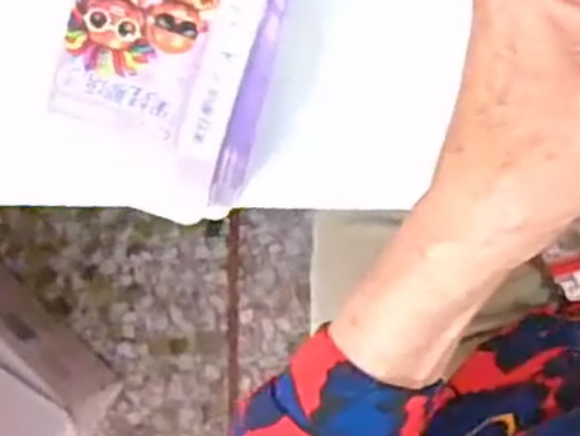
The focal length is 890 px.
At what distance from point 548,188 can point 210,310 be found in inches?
36.82

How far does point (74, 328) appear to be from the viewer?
1.14 meters

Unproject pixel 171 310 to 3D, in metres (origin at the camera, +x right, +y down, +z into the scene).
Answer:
(-0.148, 0.118, 1.148)

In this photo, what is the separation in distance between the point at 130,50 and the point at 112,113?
30 mm

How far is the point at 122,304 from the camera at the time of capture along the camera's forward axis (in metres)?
1.15

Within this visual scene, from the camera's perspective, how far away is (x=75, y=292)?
3.850 ft

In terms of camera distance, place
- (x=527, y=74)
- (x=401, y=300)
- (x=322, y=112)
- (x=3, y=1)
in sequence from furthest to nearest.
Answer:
1. (x=3, y=1)
2. (x=322, y=112)
3. (x=401, y=300)
4. (x=527, y=74)

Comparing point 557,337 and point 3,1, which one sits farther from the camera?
point 3,1

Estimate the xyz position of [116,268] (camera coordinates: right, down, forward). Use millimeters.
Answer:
(-218, 65, 1154)

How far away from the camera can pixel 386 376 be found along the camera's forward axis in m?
0.27

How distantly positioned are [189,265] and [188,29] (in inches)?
29.58

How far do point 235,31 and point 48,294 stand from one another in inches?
32.55

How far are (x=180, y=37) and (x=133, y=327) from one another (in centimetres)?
77.7

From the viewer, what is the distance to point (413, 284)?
0.855 ft

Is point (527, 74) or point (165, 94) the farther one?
point (165, 94)

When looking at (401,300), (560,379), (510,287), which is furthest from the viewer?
(510,287)

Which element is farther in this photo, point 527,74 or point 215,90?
point 215,90

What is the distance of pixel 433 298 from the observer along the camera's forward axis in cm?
26.0

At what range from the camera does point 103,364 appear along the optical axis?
1142mm

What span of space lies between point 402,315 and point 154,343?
36.07 inches

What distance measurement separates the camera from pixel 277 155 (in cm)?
46.9

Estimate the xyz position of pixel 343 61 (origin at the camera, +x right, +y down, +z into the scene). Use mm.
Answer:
(28, -81, 464)

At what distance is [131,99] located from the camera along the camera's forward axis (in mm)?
420
